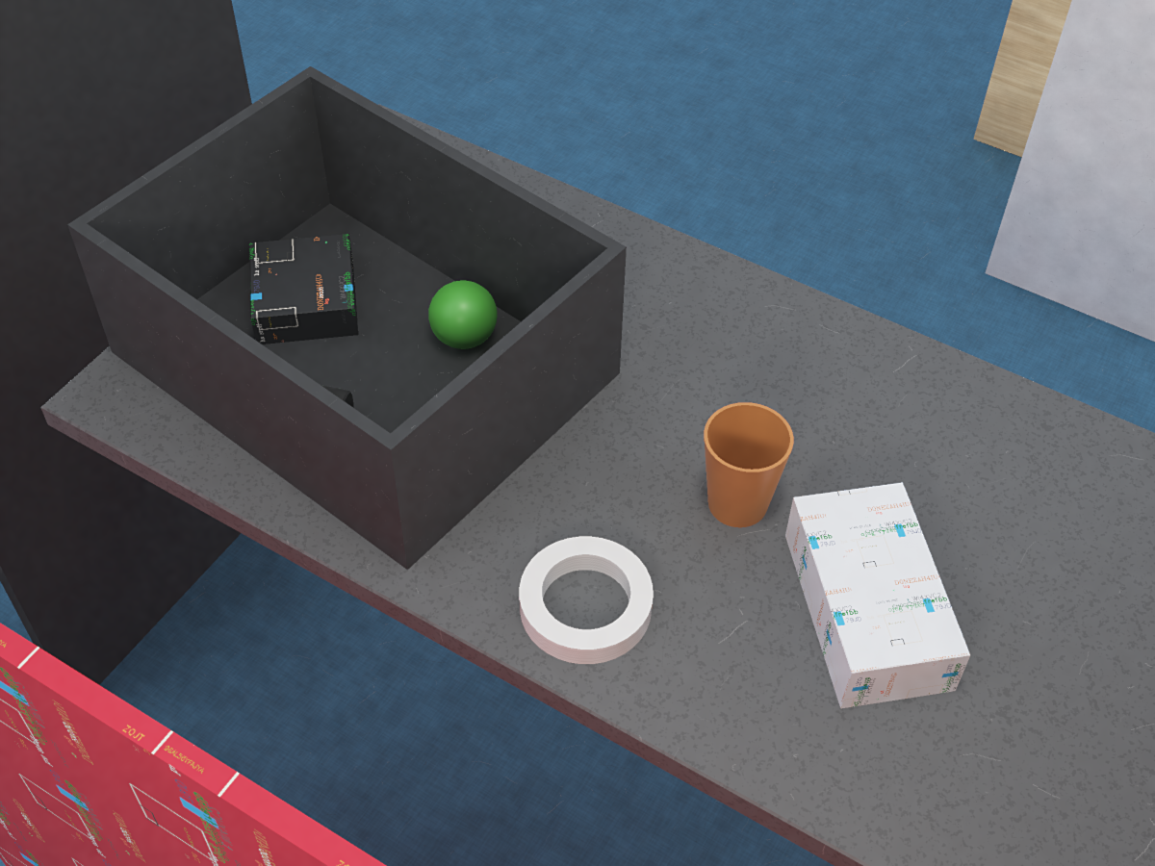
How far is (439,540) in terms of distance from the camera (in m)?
1.314

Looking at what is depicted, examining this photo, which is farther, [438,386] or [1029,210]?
[1029,210]

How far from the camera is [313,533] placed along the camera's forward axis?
1.317 metres

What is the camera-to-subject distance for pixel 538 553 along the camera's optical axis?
1.278 metres

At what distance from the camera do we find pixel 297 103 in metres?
1.462

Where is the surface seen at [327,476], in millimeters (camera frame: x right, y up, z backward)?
(-217, -38, -1282)

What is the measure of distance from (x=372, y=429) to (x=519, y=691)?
3.340 ft

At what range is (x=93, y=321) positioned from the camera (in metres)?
1.764

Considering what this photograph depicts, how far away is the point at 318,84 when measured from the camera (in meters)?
1.455

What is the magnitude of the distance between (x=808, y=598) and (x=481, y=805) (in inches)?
34.97

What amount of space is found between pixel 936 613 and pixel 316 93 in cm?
78.2

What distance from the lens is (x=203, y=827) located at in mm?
1067

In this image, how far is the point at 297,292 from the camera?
4.746ft

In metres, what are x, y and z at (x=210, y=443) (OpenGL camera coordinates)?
(-0.344, -0.009, -1.381)

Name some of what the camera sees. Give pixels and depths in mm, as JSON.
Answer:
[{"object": "box", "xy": [302, 289], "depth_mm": 1449}, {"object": "ball", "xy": [462, 315], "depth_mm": 1406}]

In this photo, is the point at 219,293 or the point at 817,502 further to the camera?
the point at 219,293

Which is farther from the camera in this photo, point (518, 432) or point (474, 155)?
point (474, 155)

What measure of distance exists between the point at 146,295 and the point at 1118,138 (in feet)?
5.394
